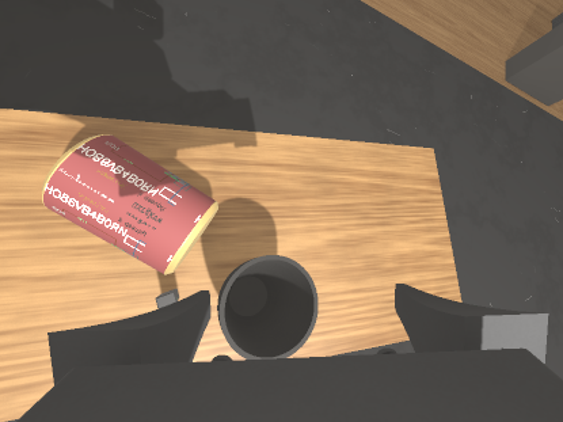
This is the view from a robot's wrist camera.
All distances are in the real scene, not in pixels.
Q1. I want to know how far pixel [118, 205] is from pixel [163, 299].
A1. About 79 mm

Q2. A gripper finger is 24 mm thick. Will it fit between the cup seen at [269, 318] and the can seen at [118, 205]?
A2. Yep

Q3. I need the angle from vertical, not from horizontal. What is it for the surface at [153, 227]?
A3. About 72 deg

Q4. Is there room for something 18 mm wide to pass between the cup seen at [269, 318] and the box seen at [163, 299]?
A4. Yep

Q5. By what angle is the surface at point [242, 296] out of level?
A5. About 0 deg

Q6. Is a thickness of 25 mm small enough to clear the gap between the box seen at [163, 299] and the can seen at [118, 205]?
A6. Nope

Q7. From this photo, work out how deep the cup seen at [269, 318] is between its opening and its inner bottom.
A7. About 97 mm

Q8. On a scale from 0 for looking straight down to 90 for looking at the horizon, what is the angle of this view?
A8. About 19 deg

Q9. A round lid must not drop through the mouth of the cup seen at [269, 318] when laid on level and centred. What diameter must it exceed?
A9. About 65 mm

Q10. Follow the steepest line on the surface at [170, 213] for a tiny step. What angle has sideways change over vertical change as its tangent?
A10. About 85 deg

